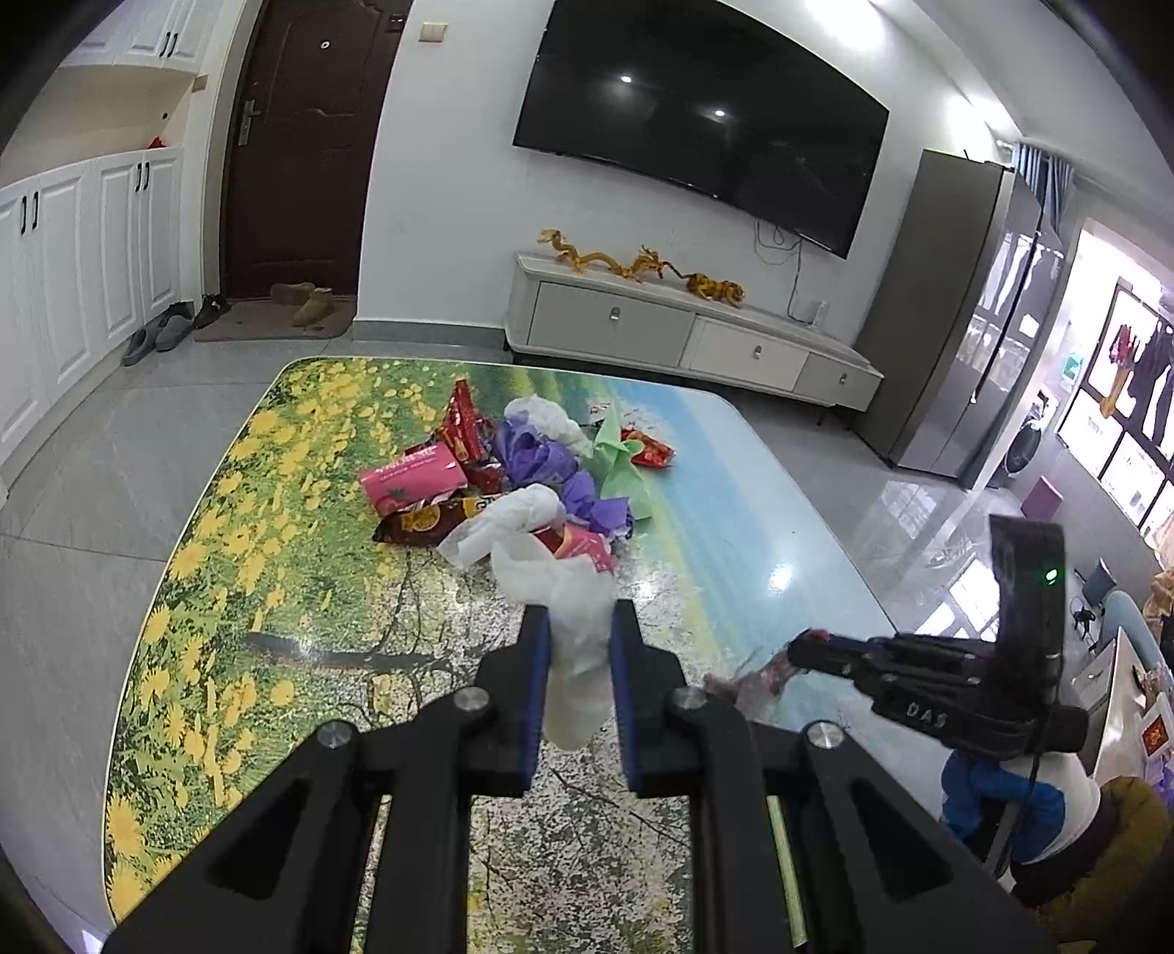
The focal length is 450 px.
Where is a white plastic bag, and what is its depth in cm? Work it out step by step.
Location: (532, 508)
Opposite edges: (439, 552), (559, 500)
Size in the image = √((559 - 439)² + (552 - 500)²) = 131 px
Physical size ≈ 8.4 cm
Depth = focal length · physical size / size in the image = 450 · 8.4 / 131 = 28.9 cm
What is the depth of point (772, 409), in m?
2.00
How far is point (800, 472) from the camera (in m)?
1.57
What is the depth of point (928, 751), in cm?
22.6
